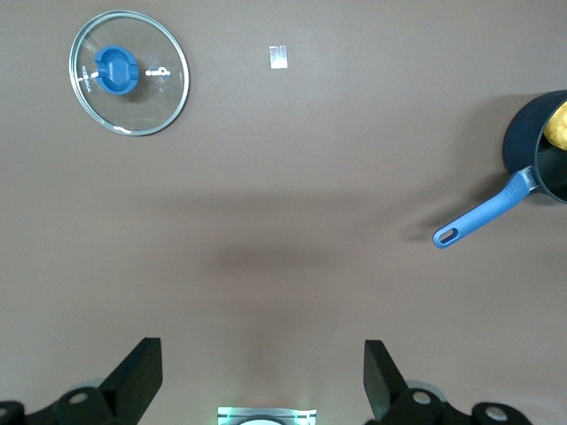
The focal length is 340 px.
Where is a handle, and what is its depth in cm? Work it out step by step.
Pixel: (523, 181)
Opposite edges: (437, 246), (532, 176)
Size in the image = sqrt((532 - 437)^2 + (246 - 176)^2) = 118 px
Physical size: about 17.2 cm
Depth = focal length * physical size / size in the image = 340 * 17.2 / 118 = 49.6 cm
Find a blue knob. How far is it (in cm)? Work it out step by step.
Pixel: (119, 74)
Opposite edges: (98, 72), (138, 67)
Size in the image = sqrt((138 - 98)^2 + (72 - 67)^2) = 40 px
Physical size: about 5.3 cm
Depth = focal length * physical size / size in the image = 340 * 5.3 / 40 = 45.0 cm
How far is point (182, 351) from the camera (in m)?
0.639
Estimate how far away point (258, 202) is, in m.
0.563
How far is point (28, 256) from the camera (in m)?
0.580
